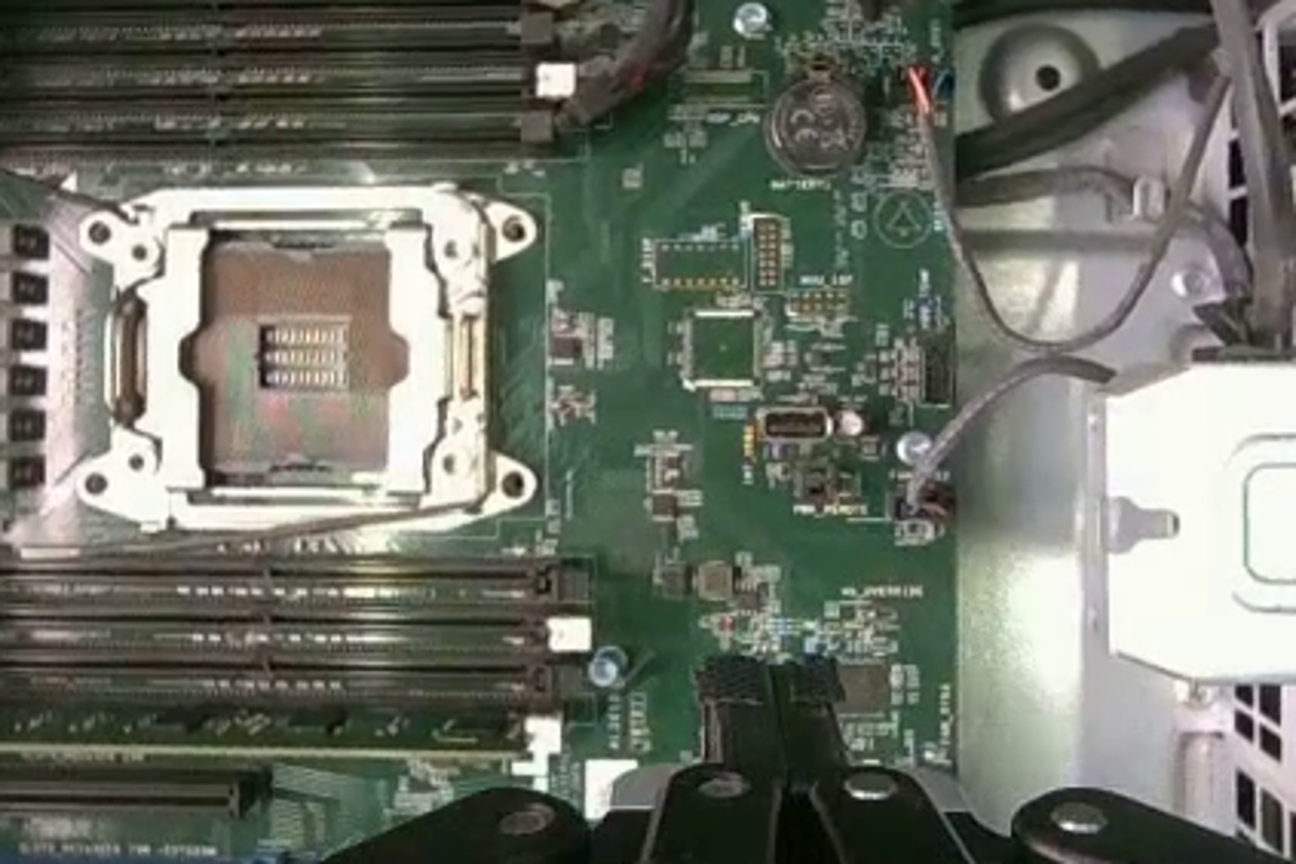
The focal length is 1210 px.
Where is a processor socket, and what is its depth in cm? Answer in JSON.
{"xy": [298, 329], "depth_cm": 26.7}
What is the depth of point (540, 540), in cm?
26.6
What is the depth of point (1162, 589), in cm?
18.3
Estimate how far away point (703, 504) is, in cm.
26.6
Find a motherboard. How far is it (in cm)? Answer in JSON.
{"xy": [277, 436], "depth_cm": 26.6}
